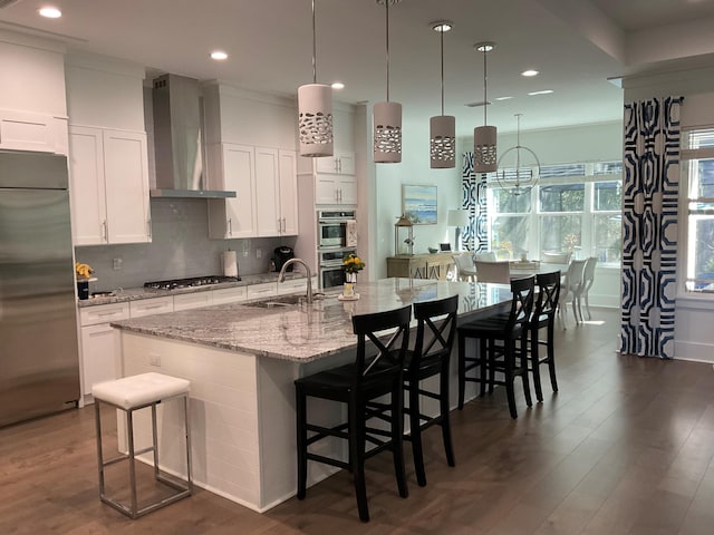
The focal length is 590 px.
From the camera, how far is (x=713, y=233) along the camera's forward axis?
5695 mm

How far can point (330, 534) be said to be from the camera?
2752 millimetres

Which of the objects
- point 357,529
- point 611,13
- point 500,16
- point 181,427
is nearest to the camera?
point 357,529

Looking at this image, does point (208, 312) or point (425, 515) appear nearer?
point (425, 515)

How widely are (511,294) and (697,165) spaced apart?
260cm

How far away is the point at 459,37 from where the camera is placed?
4543mm

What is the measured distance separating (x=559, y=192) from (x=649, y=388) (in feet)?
17.4

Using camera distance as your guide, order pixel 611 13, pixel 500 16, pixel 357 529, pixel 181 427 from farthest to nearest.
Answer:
pixel 611 13 → pixel 500 16 → pixel 181 427 → pixel 357 529

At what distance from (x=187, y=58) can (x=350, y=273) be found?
235cm

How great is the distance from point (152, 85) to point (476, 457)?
459 cm

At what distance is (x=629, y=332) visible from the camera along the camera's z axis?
614 cm

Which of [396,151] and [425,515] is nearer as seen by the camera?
[425,515]

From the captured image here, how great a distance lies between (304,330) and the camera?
3229mm

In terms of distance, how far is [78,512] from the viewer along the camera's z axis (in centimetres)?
303

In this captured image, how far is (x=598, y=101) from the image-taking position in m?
7.39

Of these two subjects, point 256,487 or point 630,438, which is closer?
point 256,487

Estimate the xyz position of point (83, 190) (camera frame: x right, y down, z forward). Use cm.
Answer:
(-227, -64, 486)

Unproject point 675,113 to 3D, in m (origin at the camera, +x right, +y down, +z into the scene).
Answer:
(3.10, -1.50, 5.70)

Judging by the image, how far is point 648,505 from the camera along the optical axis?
2.99 m

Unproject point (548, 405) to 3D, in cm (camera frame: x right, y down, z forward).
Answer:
(149, 107, 456)

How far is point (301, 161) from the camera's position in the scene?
6.78 m

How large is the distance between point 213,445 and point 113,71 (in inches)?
138

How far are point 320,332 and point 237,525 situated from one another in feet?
3.38
